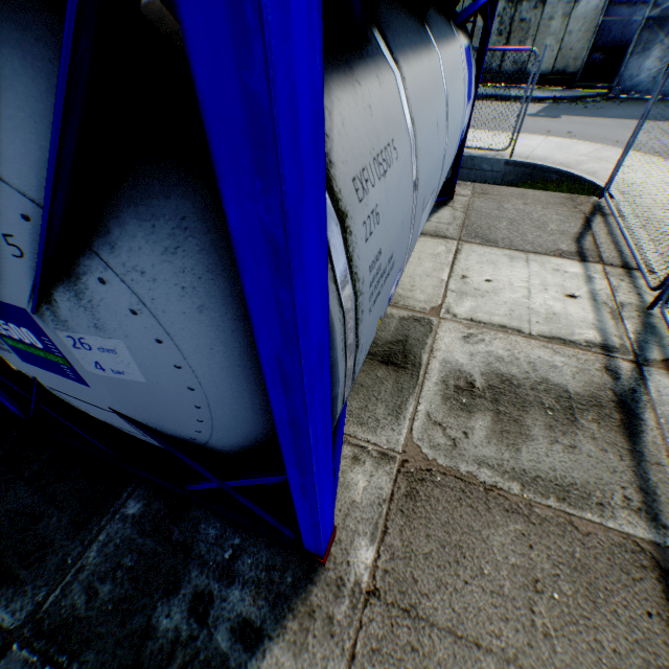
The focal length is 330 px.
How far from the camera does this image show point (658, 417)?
3051 mm

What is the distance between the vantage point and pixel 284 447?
4.20 feet

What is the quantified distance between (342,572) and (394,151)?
2.60m

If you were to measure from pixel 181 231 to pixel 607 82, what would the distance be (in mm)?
23950

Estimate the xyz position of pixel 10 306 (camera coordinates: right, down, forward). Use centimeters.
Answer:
(-133, -11, 137)

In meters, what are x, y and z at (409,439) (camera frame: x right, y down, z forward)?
(0.65, 0.91, 2.91)

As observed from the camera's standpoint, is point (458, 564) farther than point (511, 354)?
No

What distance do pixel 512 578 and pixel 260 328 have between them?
8.14ft

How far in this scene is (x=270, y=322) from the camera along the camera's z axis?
83 cm

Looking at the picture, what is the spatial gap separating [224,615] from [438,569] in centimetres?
139

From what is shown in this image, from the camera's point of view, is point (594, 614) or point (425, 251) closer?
point (594, 614)

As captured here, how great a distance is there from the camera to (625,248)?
17.4 feet

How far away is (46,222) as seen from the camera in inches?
35.6

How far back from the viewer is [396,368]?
351 centimetres

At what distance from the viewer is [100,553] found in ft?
7.55

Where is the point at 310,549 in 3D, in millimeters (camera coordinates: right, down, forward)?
(-151, 1378, 2146)

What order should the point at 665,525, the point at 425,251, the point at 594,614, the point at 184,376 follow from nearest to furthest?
the point at 184,376
the point at 594,614
the point at 665,525
the point at 425,251

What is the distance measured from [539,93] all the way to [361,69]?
2067cm

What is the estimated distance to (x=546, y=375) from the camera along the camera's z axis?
342 cm

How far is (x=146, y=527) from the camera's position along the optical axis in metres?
2.42

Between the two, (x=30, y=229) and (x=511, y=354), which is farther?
(x=511, y=354)

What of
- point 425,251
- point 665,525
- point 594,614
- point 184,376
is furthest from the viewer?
point 425,251

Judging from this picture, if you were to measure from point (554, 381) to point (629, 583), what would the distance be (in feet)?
5.55
